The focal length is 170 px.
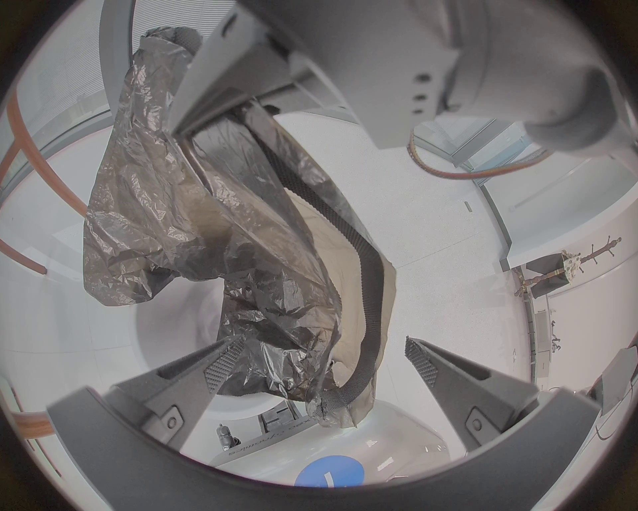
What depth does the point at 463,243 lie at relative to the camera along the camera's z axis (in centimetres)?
94.6

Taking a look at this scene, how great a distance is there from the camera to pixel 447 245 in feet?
2.743

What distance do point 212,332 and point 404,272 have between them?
65.0 centimetres

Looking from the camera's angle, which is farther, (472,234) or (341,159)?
(472,234)

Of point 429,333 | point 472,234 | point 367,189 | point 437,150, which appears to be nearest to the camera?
point 429,333

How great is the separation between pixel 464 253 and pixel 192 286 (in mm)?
1369

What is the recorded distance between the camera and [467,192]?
1.469 metres

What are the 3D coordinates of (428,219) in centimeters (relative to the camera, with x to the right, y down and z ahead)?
(59.7, -19.7, 83.6)

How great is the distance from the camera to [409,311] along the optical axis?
559 mm

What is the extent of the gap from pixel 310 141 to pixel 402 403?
42.74 inches

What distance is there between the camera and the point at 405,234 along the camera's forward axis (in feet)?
2.320

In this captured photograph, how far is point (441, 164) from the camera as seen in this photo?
1357 millimetres

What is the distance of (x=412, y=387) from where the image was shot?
455mm

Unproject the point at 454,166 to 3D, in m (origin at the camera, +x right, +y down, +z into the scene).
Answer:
(1.614, -1.060, 1.585)

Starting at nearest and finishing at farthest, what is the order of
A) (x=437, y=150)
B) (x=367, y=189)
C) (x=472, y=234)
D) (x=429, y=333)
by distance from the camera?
(x=429, y=333) < (x=367, y=189) < (x=472, y=234) < (x=437, y=150)

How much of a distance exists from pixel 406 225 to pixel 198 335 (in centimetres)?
85.4

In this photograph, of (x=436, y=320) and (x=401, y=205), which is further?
(x=401, y=205)

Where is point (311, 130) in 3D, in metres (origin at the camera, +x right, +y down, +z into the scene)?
(-0.037, -0.607, 0.727)

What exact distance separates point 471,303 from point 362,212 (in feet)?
2.726

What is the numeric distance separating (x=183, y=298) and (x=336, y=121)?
112.2 cm

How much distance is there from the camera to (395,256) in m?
0.632

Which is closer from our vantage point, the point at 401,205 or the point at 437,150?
the point at 401,205

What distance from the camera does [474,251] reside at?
100.0cm
